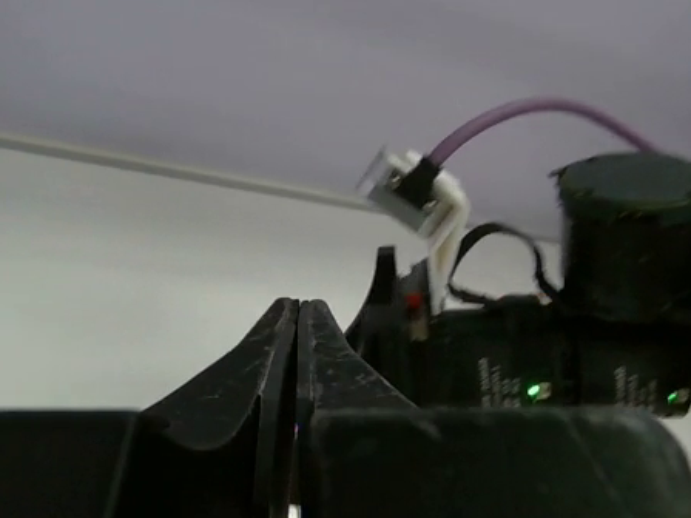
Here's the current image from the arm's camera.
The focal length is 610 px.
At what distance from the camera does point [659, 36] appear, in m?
around 0.798 m
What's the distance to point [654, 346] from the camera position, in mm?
around 257 mm
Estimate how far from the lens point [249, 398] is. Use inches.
around 3.3 in
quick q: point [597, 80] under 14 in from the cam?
no
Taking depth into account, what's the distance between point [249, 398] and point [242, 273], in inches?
around 22.3 in
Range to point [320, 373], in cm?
around 9.4 cm
